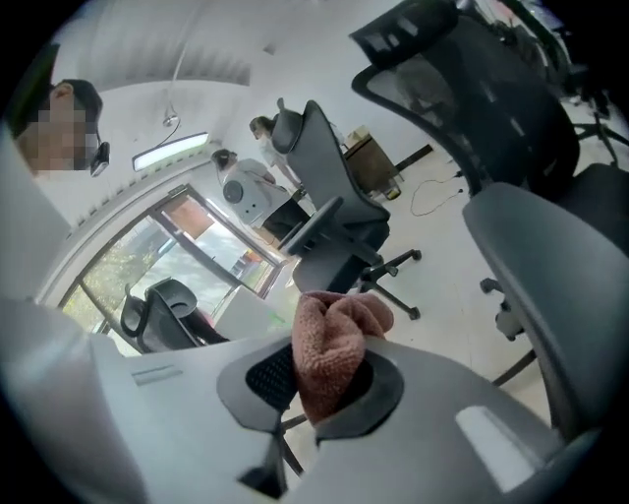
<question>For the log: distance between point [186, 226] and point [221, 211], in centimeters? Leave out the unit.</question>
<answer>75.2</answer>
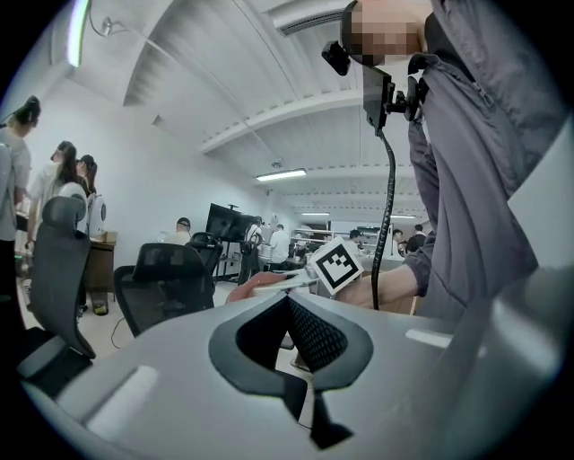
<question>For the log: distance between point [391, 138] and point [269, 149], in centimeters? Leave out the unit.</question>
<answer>217.4</answer>
